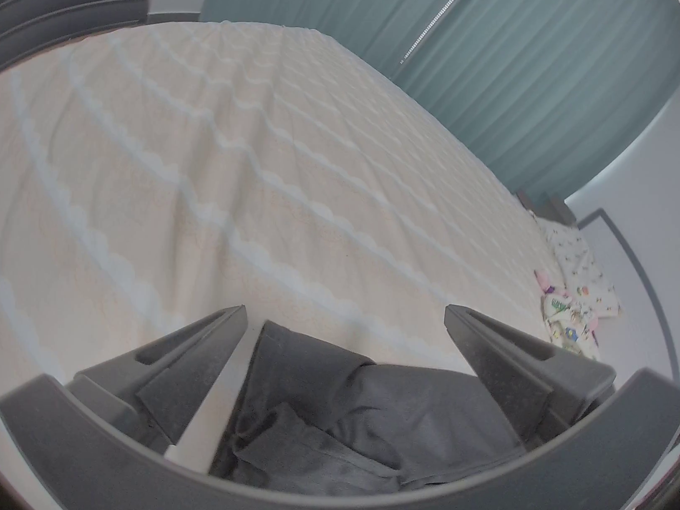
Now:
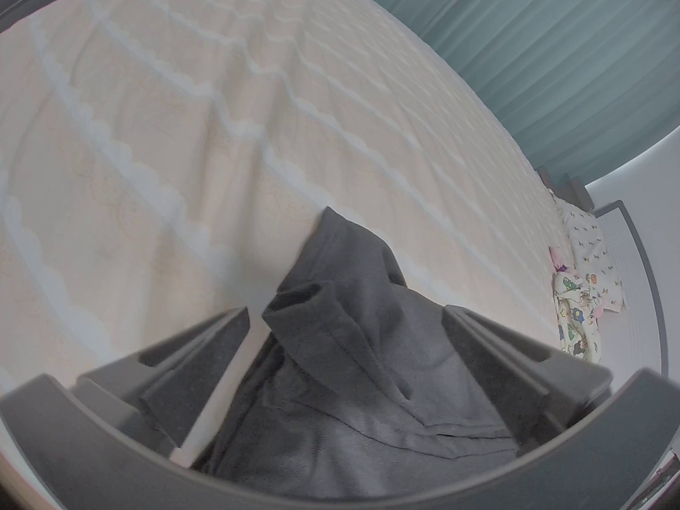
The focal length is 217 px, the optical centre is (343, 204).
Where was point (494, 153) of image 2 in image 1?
[468, 189]
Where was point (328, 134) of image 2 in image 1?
[294, 207]
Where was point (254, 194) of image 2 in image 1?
[222, 282]
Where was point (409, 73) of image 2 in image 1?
[379, 123]
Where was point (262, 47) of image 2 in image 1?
[229, 117]
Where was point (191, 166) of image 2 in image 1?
[163, 257]
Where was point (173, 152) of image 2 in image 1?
[145, 243]
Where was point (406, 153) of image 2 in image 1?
[375, 213]
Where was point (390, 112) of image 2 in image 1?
[358, 171]
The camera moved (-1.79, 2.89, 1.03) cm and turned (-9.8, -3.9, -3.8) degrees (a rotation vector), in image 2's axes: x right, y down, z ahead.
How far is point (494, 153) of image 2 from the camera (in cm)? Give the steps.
Same point in image 1: (468, 189)
Lens distortion: too large to triangulate
Estimated depth ~ 50.9 cm
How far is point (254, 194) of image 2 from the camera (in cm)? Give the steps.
Same point in image 1: (222, 282)
Lens distortion: too large to triangulate
Estimated depth ~ 12.7 cm
